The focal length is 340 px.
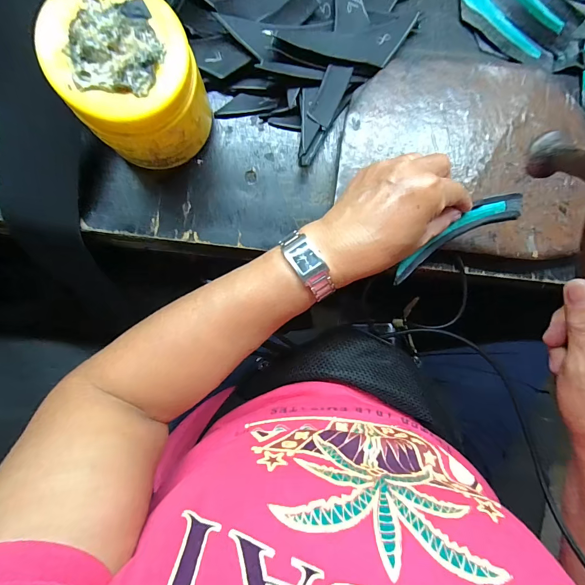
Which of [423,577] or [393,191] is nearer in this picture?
[423,577]

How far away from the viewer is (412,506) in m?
0.193

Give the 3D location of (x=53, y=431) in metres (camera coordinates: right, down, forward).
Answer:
(-0.148, 0.086, 0.214)

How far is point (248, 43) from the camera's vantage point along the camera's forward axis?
291 millimetres

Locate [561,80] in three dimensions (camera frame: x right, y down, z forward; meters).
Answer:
(0.255, -0.201, 0.321)

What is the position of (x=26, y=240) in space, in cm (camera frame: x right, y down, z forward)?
(-25.4, -5.0, 33.3)

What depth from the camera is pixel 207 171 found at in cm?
31.9

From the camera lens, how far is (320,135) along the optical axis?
306 millimetres

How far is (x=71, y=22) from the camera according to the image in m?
0.216

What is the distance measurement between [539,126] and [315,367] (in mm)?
305

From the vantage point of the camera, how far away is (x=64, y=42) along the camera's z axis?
0.703ft

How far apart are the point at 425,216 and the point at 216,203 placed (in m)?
0.184

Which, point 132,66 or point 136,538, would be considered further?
point 132,66

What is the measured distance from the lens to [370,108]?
12.11 inches

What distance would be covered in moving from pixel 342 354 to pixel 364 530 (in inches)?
6.82

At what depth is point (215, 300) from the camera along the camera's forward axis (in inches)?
9.99

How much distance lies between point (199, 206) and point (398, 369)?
0.814 ft

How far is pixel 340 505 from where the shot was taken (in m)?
0.183

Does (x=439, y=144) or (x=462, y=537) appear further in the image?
(x=439, y=144)

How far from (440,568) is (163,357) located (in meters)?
0.203

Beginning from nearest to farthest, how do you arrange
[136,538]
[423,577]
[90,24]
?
[423,577] → [136,538] → [90,24]

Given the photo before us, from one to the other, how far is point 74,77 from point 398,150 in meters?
0.249

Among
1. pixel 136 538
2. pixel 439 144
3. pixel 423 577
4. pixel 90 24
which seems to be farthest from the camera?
pixel 439 144
